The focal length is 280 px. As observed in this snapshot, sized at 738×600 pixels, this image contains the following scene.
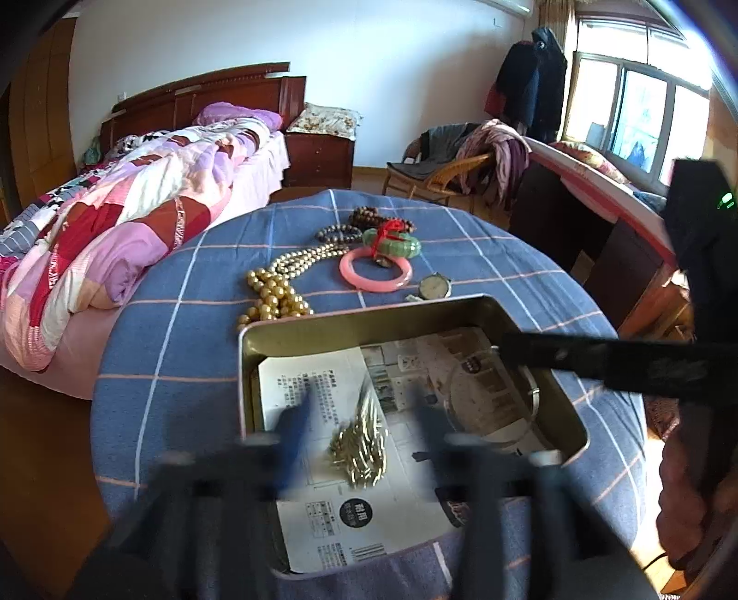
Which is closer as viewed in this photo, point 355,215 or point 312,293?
point 312,293

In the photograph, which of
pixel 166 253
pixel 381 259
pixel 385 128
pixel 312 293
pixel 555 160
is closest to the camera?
pixel 312 293

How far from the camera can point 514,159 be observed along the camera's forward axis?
0.956 m

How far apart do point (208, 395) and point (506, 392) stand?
0.743 feet

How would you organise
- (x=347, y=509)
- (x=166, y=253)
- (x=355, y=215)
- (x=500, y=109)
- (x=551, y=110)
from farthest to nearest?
(x=500, y=109) > (x=551, y=110) > (x=166, y=253) > (x=355, y=215) > (x=347, y=509)

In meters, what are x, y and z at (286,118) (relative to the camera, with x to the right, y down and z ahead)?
(-0.550, -1.458, 1.682)

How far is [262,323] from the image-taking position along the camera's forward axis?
0.565ft

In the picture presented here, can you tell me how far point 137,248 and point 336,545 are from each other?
57.2 centimetres

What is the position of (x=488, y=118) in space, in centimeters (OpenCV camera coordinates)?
(116.7, -179.1, 192.7)

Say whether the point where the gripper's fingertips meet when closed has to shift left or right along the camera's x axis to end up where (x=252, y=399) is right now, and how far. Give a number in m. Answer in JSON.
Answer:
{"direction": "left", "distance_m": 0.070}

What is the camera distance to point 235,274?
10.74 inches

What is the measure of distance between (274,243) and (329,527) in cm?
29.4

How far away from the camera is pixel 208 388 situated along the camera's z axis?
0.588 feet

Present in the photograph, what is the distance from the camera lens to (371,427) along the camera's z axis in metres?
0.155

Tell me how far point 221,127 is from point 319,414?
177.8cm

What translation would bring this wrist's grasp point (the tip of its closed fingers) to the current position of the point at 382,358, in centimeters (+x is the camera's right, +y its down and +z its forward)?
(1.7, -0.1, 8.4)

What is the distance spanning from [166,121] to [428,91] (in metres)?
2.202

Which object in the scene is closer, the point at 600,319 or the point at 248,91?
the point at 600,319

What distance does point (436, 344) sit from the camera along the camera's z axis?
229 millimetres

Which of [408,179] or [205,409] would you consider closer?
[205,409]

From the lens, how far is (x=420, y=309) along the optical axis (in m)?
0.207

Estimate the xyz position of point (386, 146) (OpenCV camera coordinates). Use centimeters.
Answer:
(22.3, -145.3, 213.3)

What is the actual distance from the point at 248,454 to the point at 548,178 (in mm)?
1677

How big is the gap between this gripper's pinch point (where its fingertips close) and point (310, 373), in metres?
0.076

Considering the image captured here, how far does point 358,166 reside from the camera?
224.7cm

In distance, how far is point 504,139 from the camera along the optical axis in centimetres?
89.7

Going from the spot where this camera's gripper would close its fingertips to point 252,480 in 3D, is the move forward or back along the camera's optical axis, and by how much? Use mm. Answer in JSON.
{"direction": "back", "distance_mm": 72}
